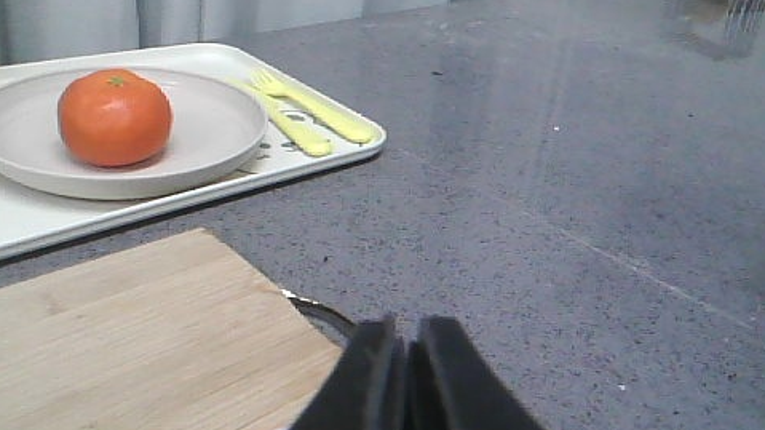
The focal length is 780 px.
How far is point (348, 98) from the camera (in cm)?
71.7
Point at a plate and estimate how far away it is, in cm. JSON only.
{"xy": [218, 131], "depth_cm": 61.2}
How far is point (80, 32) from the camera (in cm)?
73.3
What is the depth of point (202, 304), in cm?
39.6
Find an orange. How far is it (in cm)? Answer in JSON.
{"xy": [114, 115], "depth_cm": 50.2}
